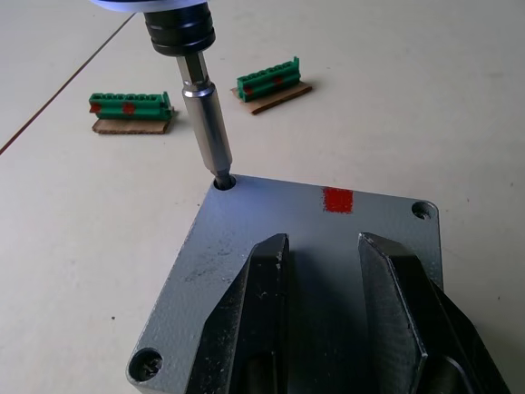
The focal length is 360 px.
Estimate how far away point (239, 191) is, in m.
0.118
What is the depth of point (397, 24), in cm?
31.2
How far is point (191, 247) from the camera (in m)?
0.105
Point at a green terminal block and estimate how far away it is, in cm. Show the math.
Location: (255, 85)
Endpoints: (237, 92), (298, 69)
Apparent span = sqrt((298 - 237)**2 + (92 - 69)**2) = 65 px
Physical span ~ 4.5 cm
Distance from the camera = focal length * physical span / apparent span = 360 * 4.5 / 65 = 24.9 cm
